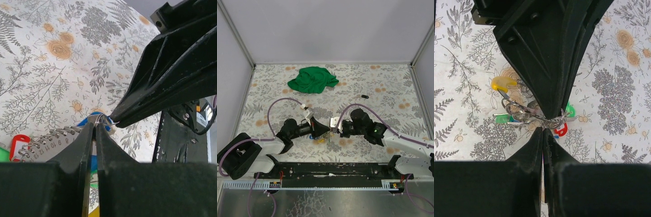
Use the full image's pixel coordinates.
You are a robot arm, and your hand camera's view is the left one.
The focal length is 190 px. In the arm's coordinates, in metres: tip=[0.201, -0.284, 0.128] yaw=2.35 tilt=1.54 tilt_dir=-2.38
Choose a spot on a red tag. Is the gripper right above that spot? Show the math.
Red tag: pixel (19, 144)
Spot straight below the gripper: (50, 170)
Error right in the picture ≈ -0.042 m
Error up in the picture ≈ 0.020 m
Picture right, in the arm's axes = (cos(yaw), sin(yaw)) = (cos(2.35), sin(2.35)) = (-0.703, 0.711)
Picture up, in the arm's axes = (-sin(yaw), cos(yaw)) = (-0.711, -0.703)
Move = error right · picture right + error up · picture up = -0.042 · (-0.703, 0.711) + 0.020 · (-0.711, -0.703) = (0.015, -0.044) m
Target = tip + move = (0.201, -0.284) + (0.015, -0.044) = (0.216, -0.328) m
Distance to move = √(0.015² + (-0.044)²) = 0.046 m
Lined up (within 0.02 m)? 0.046 ≥ 0.02, so no
